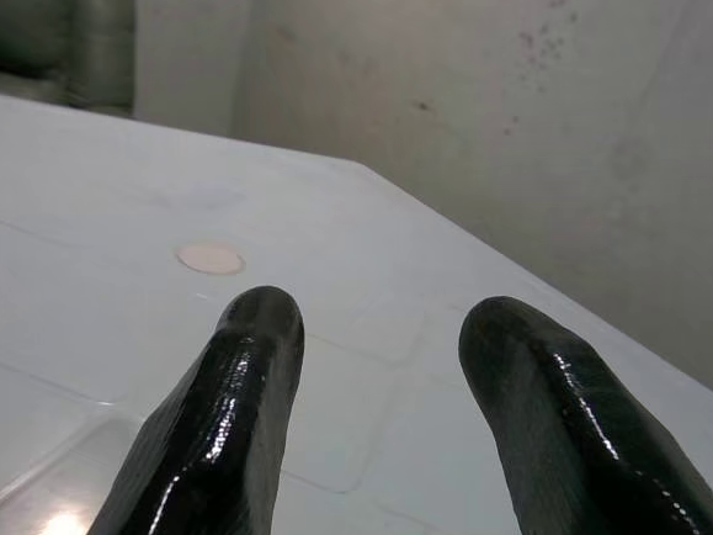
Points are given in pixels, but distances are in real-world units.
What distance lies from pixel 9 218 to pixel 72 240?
4.7 cm

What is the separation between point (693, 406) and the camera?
1.339ft

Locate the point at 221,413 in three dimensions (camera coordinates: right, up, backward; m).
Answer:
(-0.017, -0.018, -0.061)

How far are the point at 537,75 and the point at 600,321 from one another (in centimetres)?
45.4

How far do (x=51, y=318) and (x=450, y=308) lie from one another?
0.988 feet

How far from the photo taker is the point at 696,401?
417mm

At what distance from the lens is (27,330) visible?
250 mm

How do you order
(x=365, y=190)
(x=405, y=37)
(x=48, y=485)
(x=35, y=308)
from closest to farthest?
(x=48, y=485) → (x=35, y=308) → (x=365, y=190) → (x=405, y=37)

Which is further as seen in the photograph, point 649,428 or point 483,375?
point 483,375

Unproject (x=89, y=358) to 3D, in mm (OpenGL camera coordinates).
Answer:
(-134, -46, -247)

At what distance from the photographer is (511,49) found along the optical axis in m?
0.824

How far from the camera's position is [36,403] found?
0.696 feet

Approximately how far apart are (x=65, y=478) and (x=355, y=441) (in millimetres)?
129

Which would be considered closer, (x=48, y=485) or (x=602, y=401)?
(x=602, y=401)

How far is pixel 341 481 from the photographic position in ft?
0.747

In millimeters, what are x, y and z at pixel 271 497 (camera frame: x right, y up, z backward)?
(-13, -36, -76)

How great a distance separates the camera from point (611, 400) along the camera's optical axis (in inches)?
2.58

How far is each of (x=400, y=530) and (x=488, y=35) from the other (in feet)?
2.737

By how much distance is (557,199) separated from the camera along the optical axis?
2.654 ft

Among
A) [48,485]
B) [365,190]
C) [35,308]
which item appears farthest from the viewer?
[365,190]

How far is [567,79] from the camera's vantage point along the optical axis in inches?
31.19

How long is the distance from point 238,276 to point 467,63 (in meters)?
0.676

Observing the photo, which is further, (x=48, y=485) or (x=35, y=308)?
(x=35, y=308)
